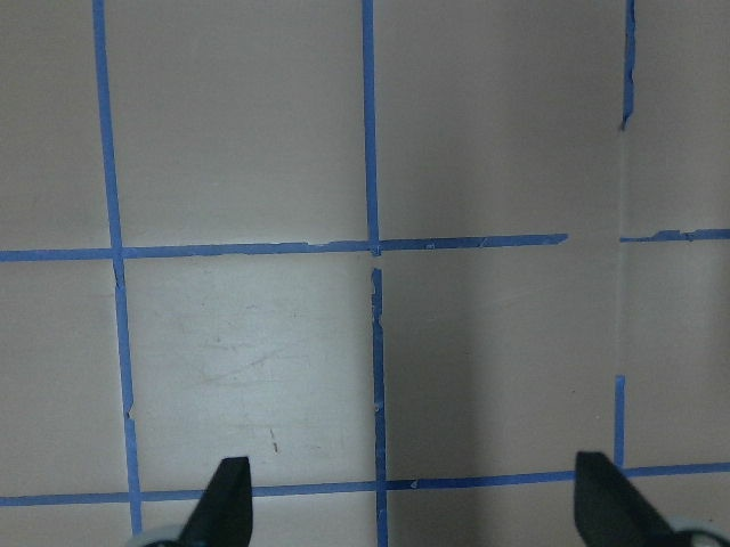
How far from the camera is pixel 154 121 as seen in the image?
479mm

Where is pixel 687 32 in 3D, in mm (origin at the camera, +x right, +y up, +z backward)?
(299, 228, -493)

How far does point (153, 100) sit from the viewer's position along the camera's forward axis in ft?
1.565

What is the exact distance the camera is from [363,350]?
0.511 metres

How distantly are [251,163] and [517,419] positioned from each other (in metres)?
0.357

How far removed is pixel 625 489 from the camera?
0.401ft

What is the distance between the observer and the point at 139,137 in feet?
1.574

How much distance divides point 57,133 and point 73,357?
0.206m

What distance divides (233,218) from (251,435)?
211 mm

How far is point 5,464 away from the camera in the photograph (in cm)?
50.6

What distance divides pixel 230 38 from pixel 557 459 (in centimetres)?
51.0

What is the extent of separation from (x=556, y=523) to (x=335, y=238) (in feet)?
1.202

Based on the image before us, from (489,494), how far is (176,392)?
0.326m

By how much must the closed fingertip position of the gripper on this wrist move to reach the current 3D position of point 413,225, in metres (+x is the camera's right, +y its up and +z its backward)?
(0.030, 0.105, -0.340)

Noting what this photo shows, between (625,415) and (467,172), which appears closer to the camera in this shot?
(467,172)

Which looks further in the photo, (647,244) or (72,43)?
(647,244)

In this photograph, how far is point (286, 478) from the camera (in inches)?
20.51

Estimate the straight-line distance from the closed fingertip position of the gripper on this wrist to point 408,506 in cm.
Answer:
41.0

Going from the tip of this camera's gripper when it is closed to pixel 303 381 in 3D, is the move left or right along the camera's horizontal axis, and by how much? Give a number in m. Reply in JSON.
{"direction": "left", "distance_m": 0.074}

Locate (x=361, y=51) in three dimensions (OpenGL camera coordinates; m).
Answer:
(-0.007, 0.204, -0.481)

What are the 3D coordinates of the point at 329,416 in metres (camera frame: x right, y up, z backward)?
(-0.038, -0.138, -0.516)

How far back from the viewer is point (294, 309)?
0.504m

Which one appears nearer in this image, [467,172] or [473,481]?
[467,172]

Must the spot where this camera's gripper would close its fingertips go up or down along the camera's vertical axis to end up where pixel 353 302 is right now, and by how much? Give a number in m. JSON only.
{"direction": "up", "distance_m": 0.032}

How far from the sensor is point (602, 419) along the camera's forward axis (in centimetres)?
53.0
